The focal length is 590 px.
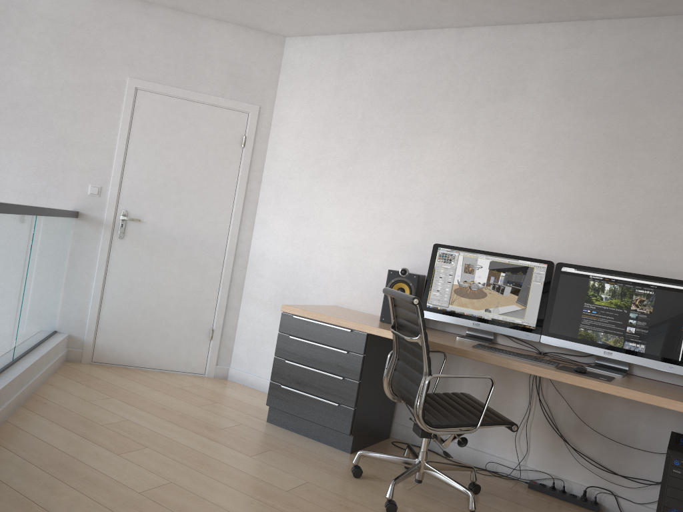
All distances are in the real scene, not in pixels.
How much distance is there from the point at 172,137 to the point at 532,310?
285 centimetres

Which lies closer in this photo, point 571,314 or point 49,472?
point 49,472

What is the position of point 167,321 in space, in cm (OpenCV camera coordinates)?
(-133, 49, 449)

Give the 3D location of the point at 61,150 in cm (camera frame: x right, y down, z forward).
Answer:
(-202, -76, 427)

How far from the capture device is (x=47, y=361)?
12.4ft

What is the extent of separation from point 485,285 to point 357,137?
144 cm

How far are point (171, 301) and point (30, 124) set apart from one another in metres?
1.61

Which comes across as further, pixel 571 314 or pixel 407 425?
pixel 407 425

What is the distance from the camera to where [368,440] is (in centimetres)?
356

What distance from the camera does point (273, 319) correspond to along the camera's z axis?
175 inches

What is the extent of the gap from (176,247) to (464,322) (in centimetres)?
226

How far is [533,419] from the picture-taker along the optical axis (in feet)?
11.2

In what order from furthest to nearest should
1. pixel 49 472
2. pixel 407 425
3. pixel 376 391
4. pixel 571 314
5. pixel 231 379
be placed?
1. pixel 231 379
2. pixel 407 425
3. pixel 376 391
4. pixel 571 314
5. pixel 49 472

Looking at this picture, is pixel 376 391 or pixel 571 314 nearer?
pixel 571 314

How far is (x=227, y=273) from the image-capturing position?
4569mm

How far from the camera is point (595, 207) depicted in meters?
3.33

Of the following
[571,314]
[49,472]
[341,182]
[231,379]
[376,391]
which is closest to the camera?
[49,472]

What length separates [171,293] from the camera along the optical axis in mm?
4490

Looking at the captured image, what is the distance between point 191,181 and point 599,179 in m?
2.84

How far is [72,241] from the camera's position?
432 centimetres

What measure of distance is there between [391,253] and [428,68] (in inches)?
49.5

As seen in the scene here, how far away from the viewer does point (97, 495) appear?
2398 millimetres

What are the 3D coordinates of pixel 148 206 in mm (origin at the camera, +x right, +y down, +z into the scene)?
(-1443, -371, 4420)
